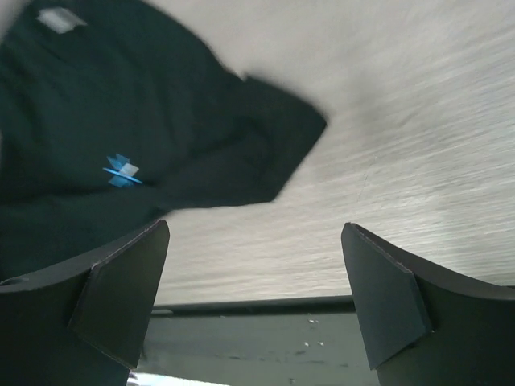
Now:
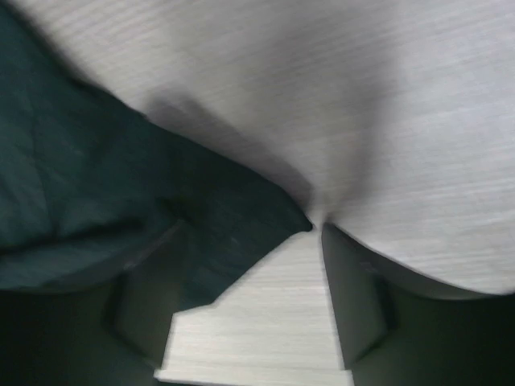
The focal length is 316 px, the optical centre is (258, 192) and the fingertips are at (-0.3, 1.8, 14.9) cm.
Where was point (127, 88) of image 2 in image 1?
[238, 60]
